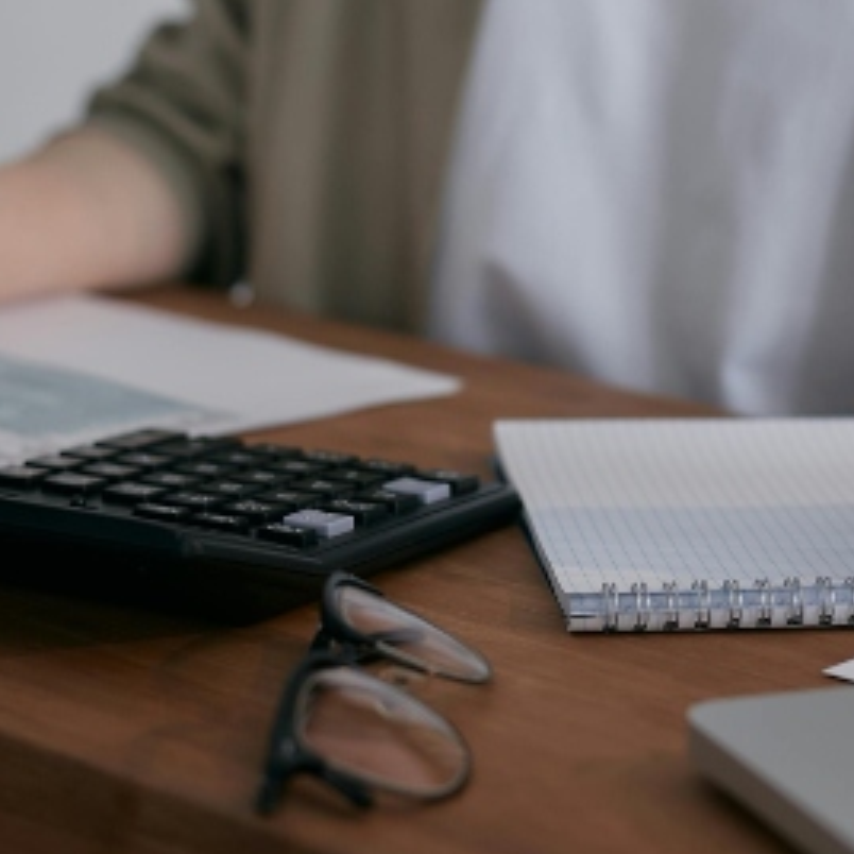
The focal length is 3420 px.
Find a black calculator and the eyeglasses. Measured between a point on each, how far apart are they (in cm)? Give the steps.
Black calculator: at (164, 521), depth ≈ 89.3 cm
Eyeglasses: at (368, 705), depth ≈ 82.1 cm
Gap in the image plane ≈ 7.0 cm
Depth gap = 89.3 − 82.1 = 7.2 cm
Distance = √(gap in the image plane² + depth gap²) = √(7.0² + 7.2²) = 10.0 cm
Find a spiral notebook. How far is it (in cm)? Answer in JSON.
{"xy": [775, 527], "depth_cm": 95.1}
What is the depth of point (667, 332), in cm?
129.5
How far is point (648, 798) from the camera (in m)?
0.791
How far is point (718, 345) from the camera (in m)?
1.267
